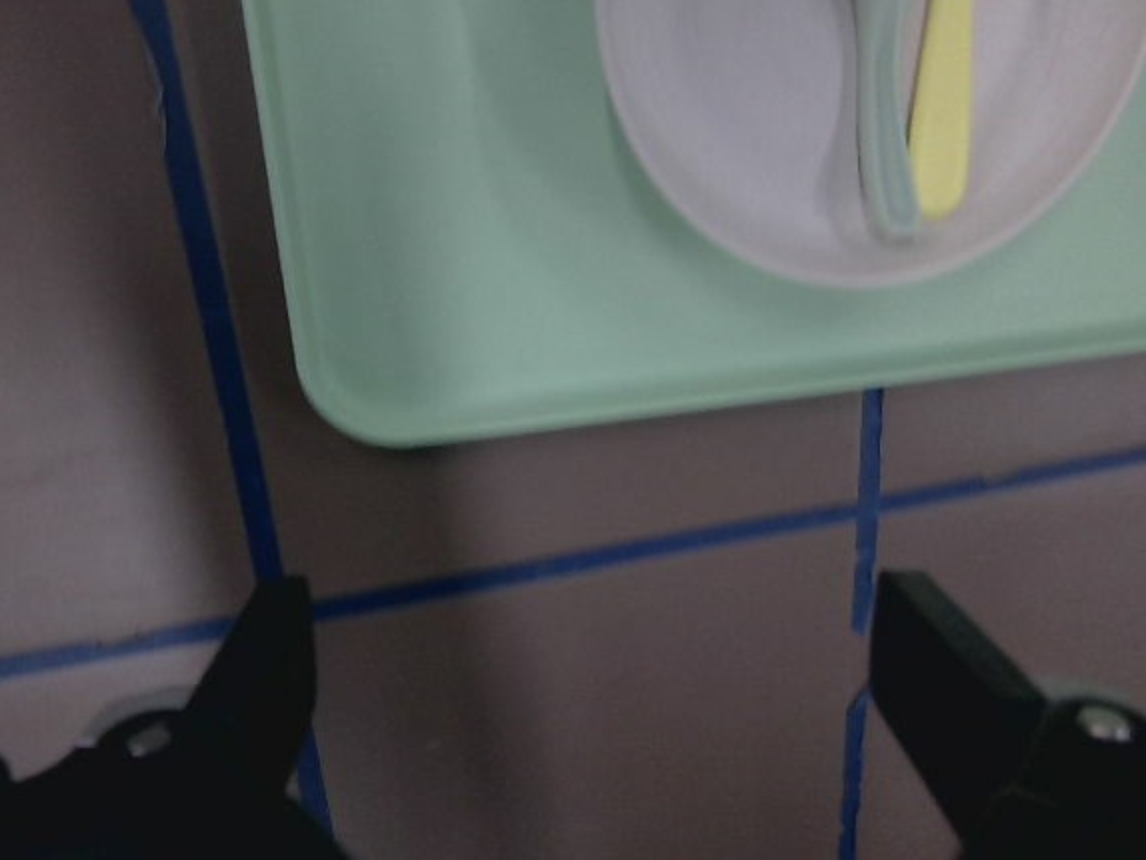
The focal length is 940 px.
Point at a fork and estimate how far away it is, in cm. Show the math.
Position in the image: (945, 81)
Edges: (921, 57), (972, 60)
Size in the image = √((972 − 921)² + (60 − 57)²) = 51 px
Actual size ≈ 1.7 cm
Distance from the camera = focal length × actual size ÷ size in the image = 940 × 1.7 ÷ 51 = 31.3 cm
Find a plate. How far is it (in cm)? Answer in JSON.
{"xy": [729, 81], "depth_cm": 29.3}
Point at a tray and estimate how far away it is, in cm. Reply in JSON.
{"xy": [447, 201], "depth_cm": 28.5}
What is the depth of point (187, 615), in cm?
31.2
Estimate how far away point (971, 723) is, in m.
0.112
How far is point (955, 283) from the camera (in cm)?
33.5
